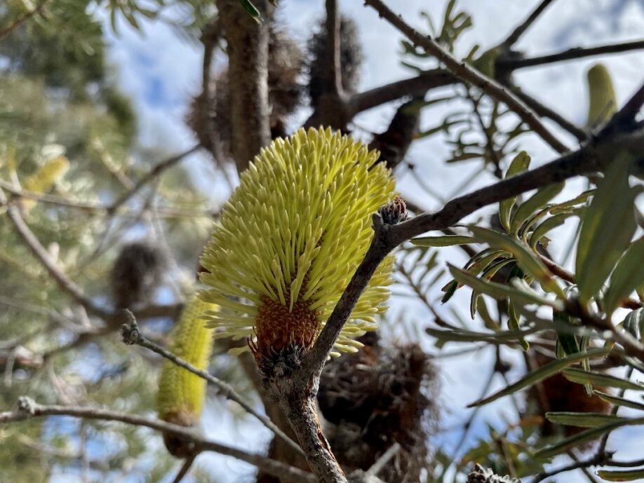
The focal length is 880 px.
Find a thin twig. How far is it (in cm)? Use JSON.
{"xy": [584, 52], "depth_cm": 54.7}
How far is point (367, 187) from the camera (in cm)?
35.1
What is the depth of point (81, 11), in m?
0.610
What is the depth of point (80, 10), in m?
0.611
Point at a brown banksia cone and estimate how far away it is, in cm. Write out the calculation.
Position in the image: (379, 407)
Endpoints: (373, 332), (385, 479)
Span in pixels = √((385 − 373)² + (479 − 332)²) = 147 px
Actual span ≈ 8.6 cm
Depth = focal length × actual span / span in pixels = 880 × 8.6 / 147 = 51.5 cm
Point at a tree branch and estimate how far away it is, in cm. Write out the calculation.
Position in the image: (214, 381)
Endpoints: (122, 325), (303, 451)
Span in pixels = √((303 − 122)² + (451 − 325)²) = 221 px
Actual span ≈ 9.1 cm
Depth = focal length × actual span / span in pixels = 880 × 9.1 / 221 = 36.2 cm
